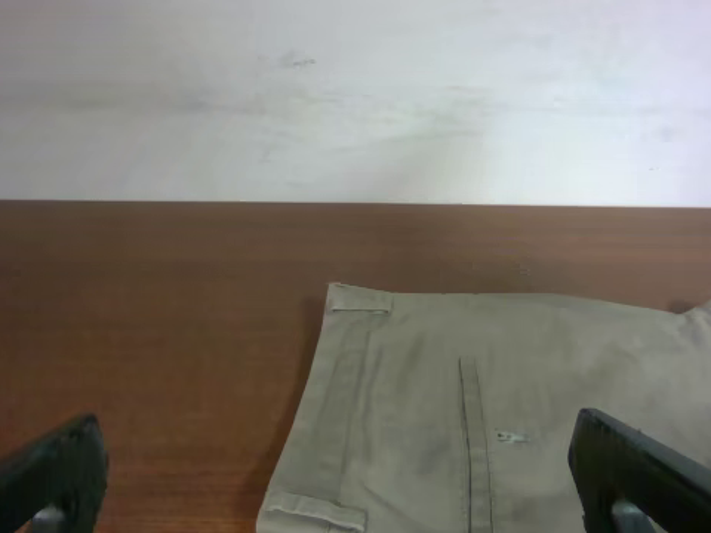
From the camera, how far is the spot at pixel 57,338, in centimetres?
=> Its depth is about 37.5 centimetres.
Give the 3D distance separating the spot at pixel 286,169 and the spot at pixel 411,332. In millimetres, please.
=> Around 326 millimetres, point to point.
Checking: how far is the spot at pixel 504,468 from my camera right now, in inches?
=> Estimated at 10.4 inches.
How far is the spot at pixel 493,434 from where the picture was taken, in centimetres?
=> 28.4 centimetres or so.
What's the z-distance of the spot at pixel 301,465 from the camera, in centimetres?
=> I'd say 26.4 centimetres.
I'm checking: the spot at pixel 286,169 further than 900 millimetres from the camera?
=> no
